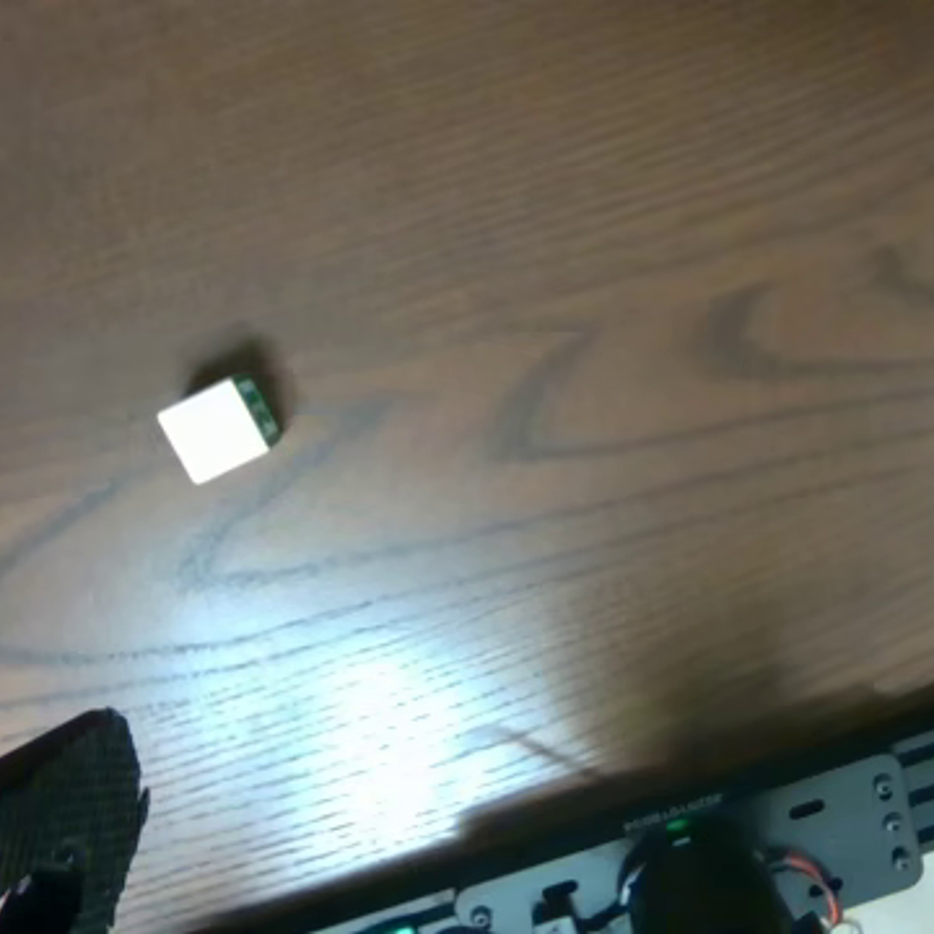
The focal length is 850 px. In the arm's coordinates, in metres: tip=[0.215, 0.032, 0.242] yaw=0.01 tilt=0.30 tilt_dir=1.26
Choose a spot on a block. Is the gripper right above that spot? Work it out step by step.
Block: at (221, 429)
Where the gripper would land: (478, 459)
Offset right in the picture ≈ -0.094 m
Offset up in the picture ≈ 0.017 m
Picture right, in the arm's axes = (cos(yaw), sin(yaw)) = (cos(0.01), sin(0.01)) = (1.000, 0.010)
Picture up, in the arm's axes = (-sin(yaw), cos(yaw)) = (-0.010, 1.000)
Move = offset right × picture right + offset up × picture up = -0.094 × (1.000, 0.010) + 0.017 × (-0.010, 1.000) = (-0.094, 0.016) m
Goal = tip + move = (0.215, 0.032) + (-0.094, 0.016) = (0.121, 0.048) m
Distance to move = √((-0.094)² + 0.016²) = 0.095 m
Lined up (within 0.02 m)? 0.095 ≥ 0.02, so no
